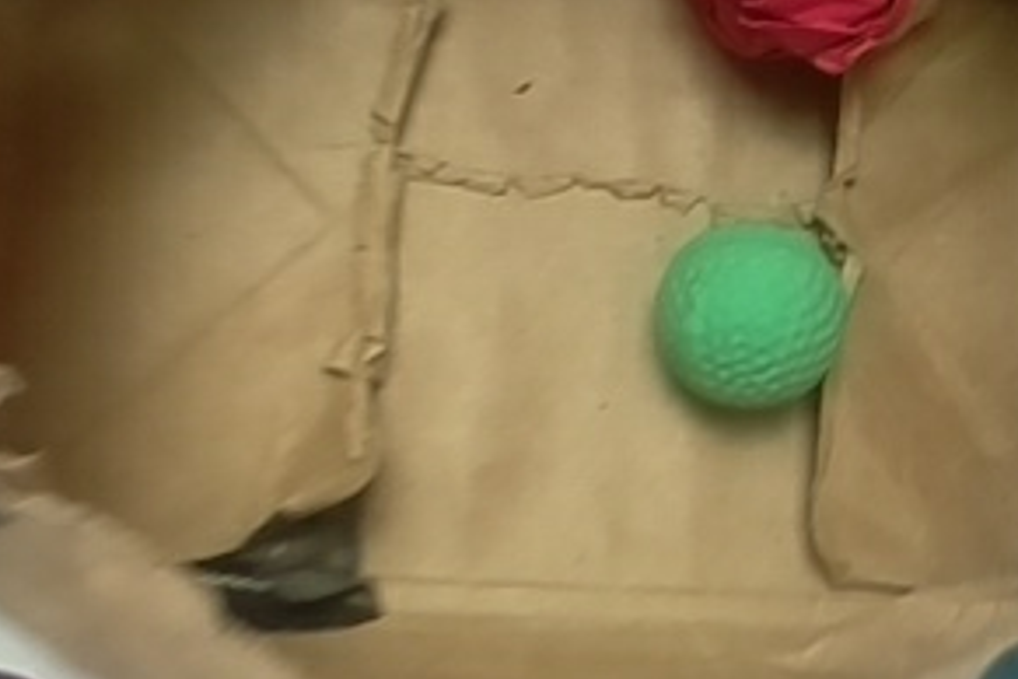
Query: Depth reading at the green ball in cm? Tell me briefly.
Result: 23.4cm, roughly.
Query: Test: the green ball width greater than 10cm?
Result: No
